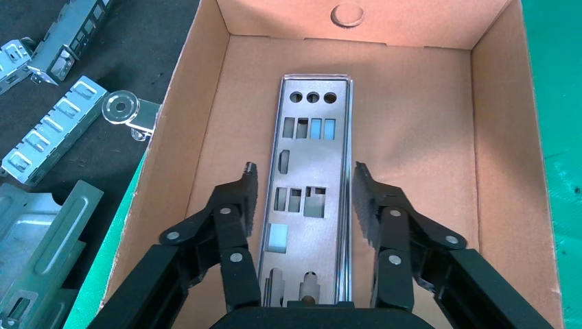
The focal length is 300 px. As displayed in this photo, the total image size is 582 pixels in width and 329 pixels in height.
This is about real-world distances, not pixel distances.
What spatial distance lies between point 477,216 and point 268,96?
16.2 centimetres

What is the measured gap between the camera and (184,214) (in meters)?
0.200

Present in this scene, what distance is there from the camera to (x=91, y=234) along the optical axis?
0.276 meters

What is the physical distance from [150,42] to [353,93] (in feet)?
0.867

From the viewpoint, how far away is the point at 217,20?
217mm

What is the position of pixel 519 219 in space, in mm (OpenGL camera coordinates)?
(120, -27, -155)

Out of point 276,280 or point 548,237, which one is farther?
point 276,280

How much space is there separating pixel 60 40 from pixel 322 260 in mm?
357

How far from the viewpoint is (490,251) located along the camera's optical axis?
0.173 meters

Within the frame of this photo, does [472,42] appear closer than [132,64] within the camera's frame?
Yes

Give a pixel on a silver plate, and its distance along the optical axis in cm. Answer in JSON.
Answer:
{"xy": [309, 199], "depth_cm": 19.4}

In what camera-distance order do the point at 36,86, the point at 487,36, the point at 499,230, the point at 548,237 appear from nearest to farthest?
the point at 548,237
the point at 499,230
the point at 487,36
the point at 36,86

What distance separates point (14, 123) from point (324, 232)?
0.358 metres

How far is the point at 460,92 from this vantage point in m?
0.210

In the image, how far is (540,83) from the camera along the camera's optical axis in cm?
19.8

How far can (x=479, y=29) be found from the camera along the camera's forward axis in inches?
7.83

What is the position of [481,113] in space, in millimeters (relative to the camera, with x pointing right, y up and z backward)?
(126, 36, -196)

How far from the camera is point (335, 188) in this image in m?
0.194
